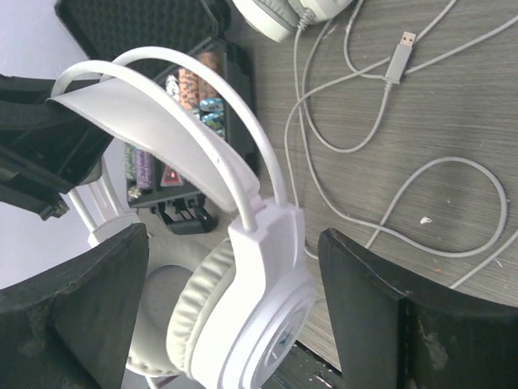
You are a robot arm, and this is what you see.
Q: Consider two claims. First: the USB plug near (403, 49) is farther from the lens than the white headset near (245, 304). Second: the white headset near (245, 304) is farther from the lens than the USB plug near (403, 49). Which one is correct, the second claim or the first claim?
A: the first claim
Q: At a constant speed, which of the white headset near (245, 304) or the USB plug near (403, 49) would the camera reach sooner if heading straight for it?
A: the white headset
Q: If the arm adds an item to the right end of the row formed by the white headset near (245, 304) and the USB plug near (403, 49), which one does it go next to, the USB plug near (403, 49) or the white headset near (245, 304)?
A: the USB plug
Q: Coming at the USB plug near (403, 49) from the side opposite the white headset near (245, 304): is that the right or left in the camera image?
A: right
